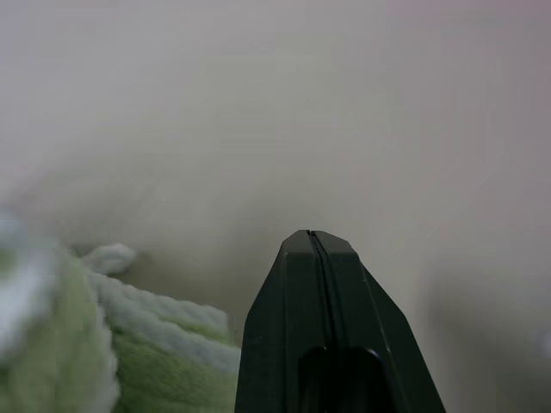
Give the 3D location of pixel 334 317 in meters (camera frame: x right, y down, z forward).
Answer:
(0.011, 0.020, 0.061)

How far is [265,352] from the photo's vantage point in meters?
0.058

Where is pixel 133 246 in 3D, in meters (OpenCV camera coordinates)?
(-0.073, 0.021, 0.181)

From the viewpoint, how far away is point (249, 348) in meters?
0.060

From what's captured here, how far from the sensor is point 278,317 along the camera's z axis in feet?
0.202

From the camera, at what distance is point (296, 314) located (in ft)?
0.200

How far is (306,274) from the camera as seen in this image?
0.069 meters

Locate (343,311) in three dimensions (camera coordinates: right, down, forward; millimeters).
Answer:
(13, 19, 62)

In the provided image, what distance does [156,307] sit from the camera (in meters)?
0.115

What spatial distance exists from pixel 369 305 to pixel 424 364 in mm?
13

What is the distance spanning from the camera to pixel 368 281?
69 mm

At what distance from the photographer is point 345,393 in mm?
61

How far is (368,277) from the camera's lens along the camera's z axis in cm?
7.0

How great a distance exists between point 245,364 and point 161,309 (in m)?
0.066
